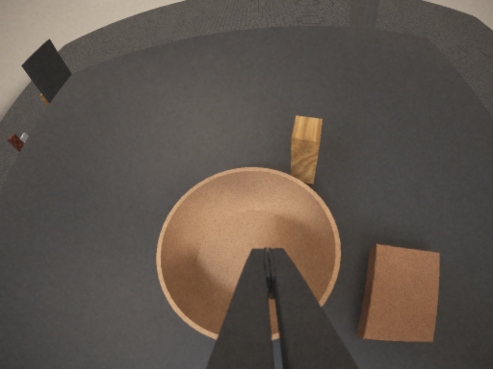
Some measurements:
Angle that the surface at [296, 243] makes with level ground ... 0°
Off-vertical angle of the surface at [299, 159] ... 0°
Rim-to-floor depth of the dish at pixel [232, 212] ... 0.047 meters
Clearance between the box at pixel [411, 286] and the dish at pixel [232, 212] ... 0.038 meters
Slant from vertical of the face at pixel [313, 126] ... 90°
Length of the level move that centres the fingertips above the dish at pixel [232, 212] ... 0.021 meters
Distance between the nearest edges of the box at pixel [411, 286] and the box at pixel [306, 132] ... 0.085 meters
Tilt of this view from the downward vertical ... 32°
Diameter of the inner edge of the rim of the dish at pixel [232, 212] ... 0.126 meters
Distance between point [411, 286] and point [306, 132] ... 0.155 meters
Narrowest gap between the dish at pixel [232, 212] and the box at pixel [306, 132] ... 0.024 meters
